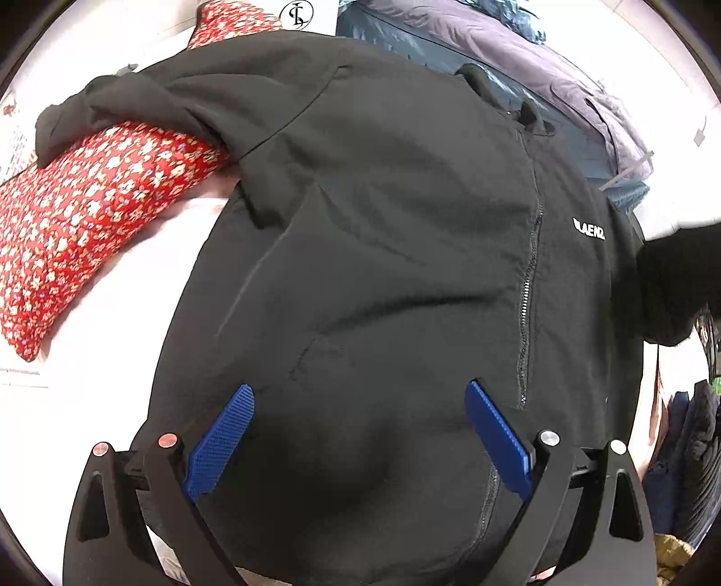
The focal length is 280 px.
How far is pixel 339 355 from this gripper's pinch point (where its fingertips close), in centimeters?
7.5

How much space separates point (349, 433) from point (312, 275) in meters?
0.118

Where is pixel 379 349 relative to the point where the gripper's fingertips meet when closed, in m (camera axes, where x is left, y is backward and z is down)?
(-0.014, -0.081, 0.000)

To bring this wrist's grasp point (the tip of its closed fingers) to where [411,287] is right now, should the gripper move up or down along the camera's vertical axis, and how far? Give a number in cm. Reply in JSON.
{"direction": "up", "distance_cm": 4.8}

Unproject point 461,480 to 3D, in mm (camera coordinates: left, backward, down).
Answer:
(-86, -195, 152)

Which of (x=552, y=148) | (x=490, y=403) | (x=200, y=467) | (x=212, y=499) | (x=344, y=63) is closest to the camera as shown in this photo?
(x=200, y=467)

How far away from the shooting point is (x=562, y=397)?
24.6 cm

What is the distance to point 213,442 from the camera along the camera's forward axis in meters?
0.074

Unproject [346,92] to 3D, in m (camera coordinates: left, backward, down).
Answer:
(0.014, -0.196, -0.188)

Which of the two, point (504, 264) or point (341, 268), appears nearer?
point (341, 268)

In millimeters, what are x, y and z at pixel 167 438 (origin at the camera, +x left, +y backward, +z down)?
(62, -65, 43)

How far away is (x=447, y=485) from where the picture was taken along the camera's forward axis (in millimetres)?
192

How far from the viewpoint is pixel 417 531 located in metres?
0.174

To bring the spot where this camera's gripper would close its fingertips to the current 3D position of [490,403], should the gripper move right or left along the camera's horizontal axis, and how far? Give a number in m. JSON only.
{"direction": "right", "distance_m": 0.047}

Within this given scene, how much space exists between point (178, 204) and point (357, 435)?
27.2 centimetres

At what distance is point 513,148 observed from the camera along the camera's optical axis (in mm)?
295

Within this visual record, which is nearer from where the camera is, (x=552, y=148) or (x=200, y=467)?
(x=200, y=467)

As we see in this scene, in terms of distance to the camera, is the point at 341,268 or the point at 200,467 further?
the point at 341,268

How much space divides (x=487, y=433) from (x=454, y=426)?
0.444 ft

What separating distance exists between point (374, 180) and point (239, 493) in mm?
272

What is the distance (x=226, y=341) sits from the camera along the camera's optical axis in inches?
7.01

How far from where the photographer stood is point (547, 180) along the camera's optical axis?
0.990 ft

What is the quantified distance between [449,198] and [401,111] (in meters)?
0.096

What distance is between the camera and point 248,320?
0.599 feet

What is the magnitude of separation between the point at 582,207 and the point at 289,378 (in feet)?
1.451

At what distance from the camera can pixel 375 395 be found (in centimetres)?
20.3

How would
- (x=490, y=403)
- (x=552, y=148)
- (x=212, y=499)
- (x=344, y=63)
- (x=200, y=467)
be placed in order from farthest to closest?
(x=552, y=148), (x=344, y=63), (x=212, y=499), (x=490, y=403), (x=200, y=467)
